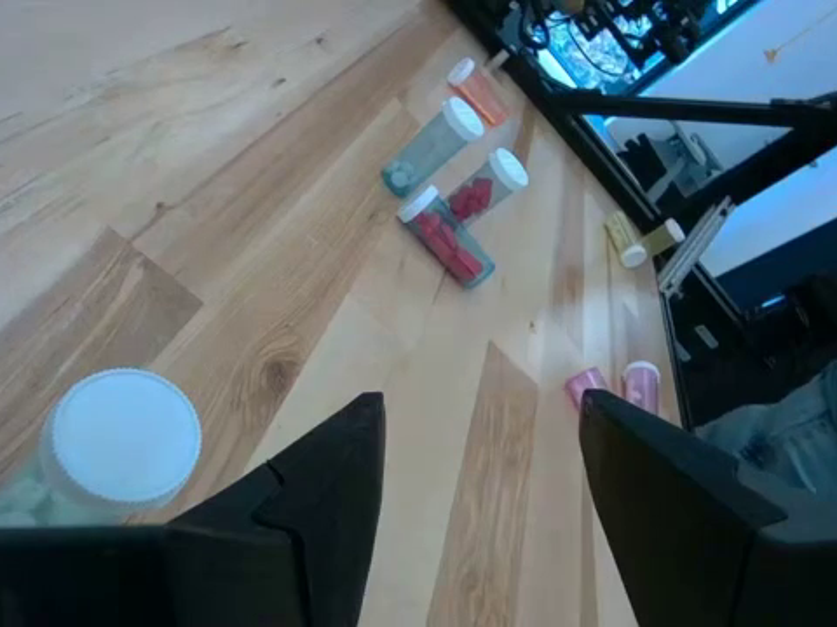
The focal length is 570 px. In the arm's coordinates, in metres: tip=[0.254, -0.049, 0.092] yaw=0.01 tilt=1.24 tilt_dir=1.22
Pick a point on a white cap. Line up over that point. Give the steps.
White cap: pixel (462, 119)
Where the gripper would land: (213, 555)
Offset right in the picture ≈ 0.046 m
Offset up in the picture ≈ 0.227 m
Picture right, in the arm's axes = (cos(yaw), sin(yaw)) = (cos(0.01), sin(0.01)) = (1.000, 0.010)
Picture up, in the arm's axes = (-sin(yaw), cos(yaw)) = (-0.010, 1.000)
Move = offset right * picture right + offset up * picture up = 0.046 * (1.000, 0.010) + 0.227 * (-0.010, 1.000) = (0.044, 0.227) m
Target = tip + move = (0.254, -0.049) + (0.044, 0.227) = (0.298, 0.178) m
Distance to move = sqrt(0.044^2 + 0.227^2) = 0.231 m
Lined up before moving (within 0.02 m)? 0.231 >= 0.02, so no
